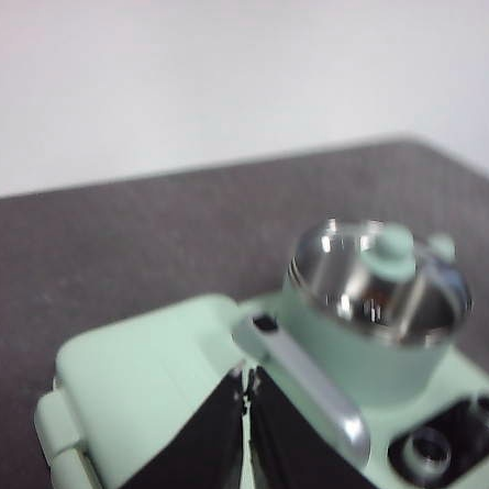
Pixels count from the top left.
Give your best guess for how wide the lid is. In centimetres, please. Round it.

Roughly 16 cm.

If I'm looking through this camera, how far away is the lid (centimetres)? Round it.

Roughly 49 cm.

